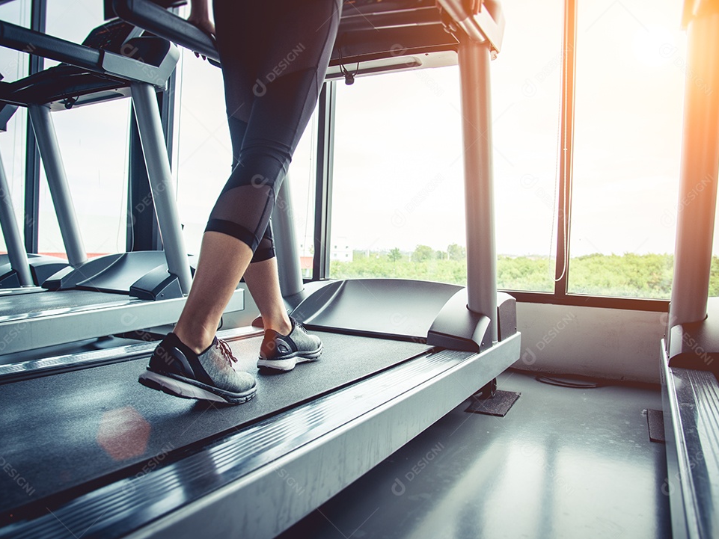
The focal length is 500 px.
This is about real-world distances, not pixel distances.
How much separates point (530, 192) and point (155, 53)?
1876mm

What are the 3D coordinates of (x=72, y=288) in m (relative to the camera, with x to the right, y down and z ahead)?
(-1.65, 0.11, 2.85)

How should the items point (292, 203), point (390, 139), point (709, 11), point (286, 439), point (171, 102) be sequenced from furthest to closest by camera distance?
point (171, 102)
point (390, 139)
point (292, 203)
point (709, 11)
point (286, 439)

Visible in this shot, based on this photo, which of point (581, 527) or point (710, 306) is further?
point (710, 306)

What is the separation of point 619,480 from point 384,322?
1008 mm

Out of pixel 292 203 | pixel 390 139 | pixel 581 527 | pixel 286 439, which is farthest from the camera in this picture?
pixel 390 139

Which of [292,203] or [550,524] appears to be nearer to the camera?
[550,524]

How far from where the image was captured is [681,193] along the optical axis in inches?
64.0

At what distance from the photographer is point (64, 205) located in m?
2.85

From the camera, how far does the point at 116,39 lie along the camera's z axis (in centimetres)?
235

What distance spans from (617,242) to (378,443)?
1.70 m

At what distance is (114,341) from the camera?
2549 millimetres

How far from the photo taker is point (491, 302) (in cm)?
185

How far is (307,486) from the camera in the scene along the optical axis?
0.80 m

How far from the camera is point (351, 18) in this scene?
1.69m

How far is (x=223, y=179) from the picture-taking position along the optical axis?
340 cm

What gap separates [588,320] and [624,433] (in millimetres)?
741

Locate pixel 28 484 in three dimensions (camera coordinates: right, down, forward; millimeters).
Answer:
(-437, 284, 653)

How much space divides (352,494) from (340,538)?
0.62 ft

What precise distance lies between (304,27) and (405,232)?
1816mm

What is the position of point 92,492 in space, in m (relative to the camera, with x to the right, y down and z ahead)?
(-0.35, 0.29, 0.65)

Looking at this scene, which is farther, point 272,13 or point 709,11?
point 709,11

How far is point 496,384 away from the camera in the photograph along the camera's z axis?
2.10 metres
